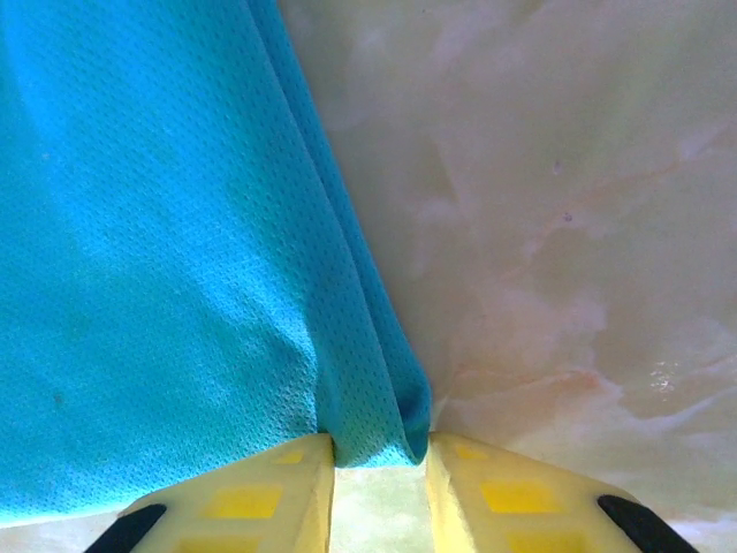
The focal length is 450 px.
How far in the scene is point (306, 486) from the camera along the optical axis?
0.225 ft

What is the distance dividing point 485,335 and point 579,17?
52 mm

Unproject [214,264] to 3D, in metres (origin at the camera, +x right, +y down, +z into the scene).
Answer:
(-0.031, -0.003, 0.088)

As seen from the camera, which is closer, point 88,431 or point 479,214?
point 479,214

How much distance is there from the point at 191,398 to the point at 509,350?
69 mm

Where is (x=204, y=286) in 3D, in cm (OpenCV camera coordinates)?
(-3.4, 0.2, 9.0)

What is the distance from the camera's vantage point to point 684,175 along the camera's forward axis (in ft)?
0.214

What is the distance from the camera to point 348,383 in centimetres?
8.3

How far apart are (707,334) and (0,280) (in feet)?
0.470

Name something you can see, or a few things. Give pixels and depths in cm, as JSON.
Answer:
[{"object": "teal t-shirt", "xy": [151, 255], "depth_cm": 9.2}]

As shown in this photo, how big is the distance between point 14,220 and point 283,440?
0.249 ft

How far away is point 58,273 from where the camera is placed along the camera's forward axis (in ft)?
0.329

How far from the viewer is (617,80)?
64mm

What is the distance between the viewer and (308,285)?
82mm

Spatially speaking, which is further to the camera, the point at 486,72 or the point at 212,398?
the point at 212,398

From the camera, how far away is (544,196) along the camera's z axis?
0.072 meters

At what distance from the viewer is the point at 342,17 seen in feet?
0.237

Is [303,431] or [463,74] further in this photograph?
[303,431]
